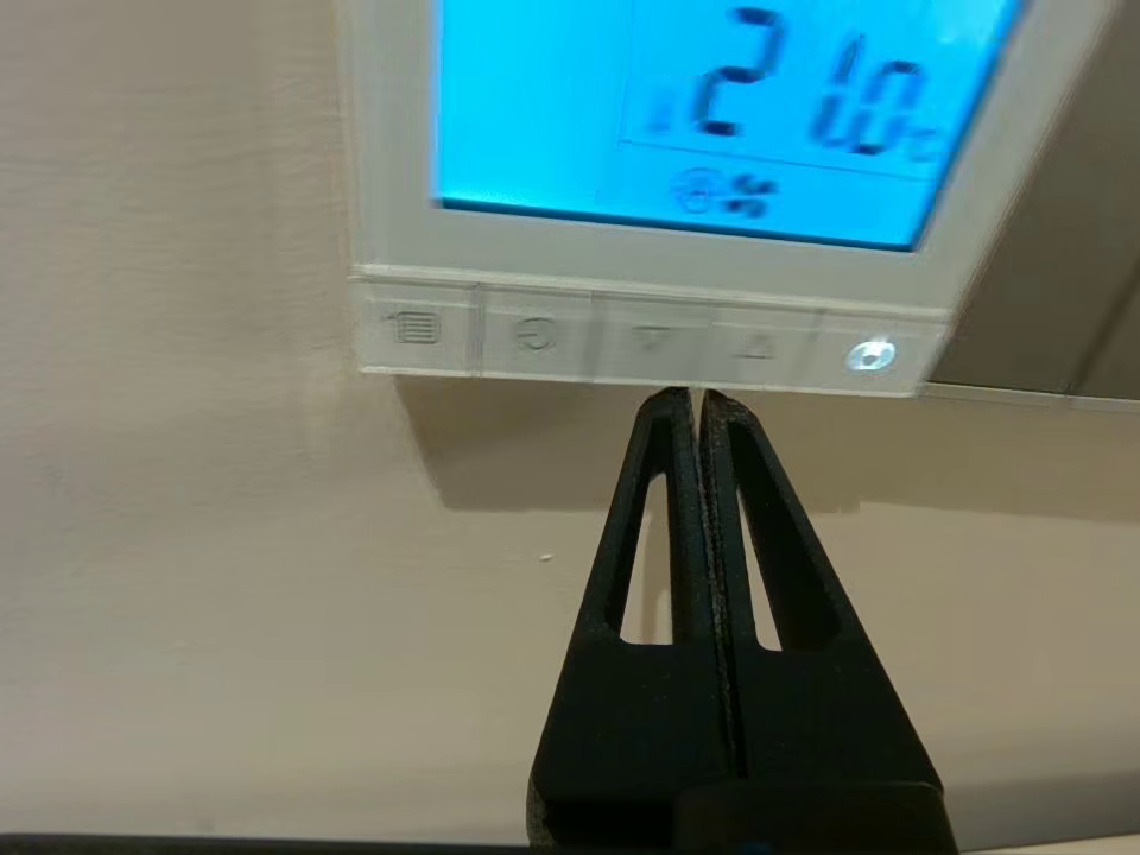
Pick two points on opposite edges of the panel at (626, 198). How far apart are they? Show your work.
Actual size ≈ 8.9 cm
Edges: (358, 198), (1014, 198)
Size in the image = 1014 - 358 = 656 px
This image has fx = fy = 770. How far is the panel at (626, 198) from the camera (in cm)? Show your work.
Depth = focal length × actual size / size in the image = 770 × 8.9 / 656 = 10.4 cm
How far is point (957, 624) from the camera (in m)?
0.21
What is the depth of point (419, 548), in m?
0.16
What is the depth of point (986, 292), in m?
0.12
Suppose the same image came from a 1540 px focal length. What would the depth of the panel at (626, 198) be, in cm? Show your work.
Depth = focal length × actual size / size in the image = 1540 × 8.9 / 656 = 20.9 cm
